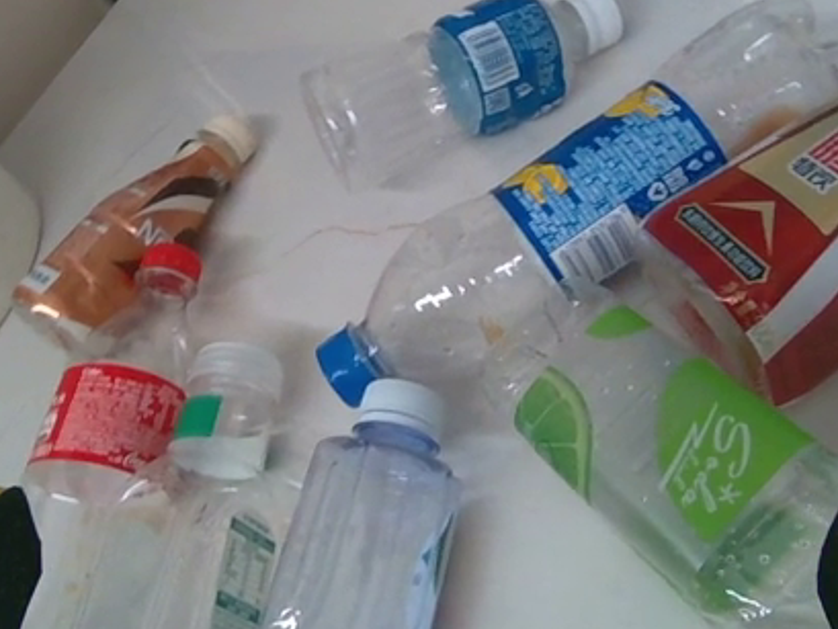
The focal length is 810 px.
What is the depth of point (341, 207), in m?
0.438
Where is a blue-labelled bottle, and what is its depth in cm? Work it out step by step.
Location: (494, 64)
Endpoints: (321, 137), (620, 14)
Span in pixels = √((620 - 321)² + (137 - 14)²) = 323 px
Physical span ≈ 16.1 cm
Distance from the camera = focal length × physical span / span in pixels = 810 × 16.1 / 323 = 40.4 cm
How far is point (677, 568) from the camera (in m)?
0.212
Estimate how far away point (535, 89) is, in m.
0.382
